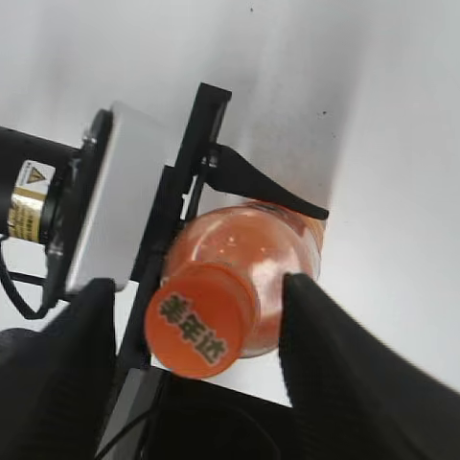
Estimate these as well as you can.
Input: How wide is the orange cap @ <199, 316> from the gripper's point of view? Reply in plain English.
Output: To grasp the orange cap @ <199, 316>, the gripper must open about 3.2 cm.
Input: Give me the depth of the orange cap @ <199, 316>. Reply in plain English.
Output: The estimated depth of the orange cap @ <199, 316> from the camera is 13.0 cm.
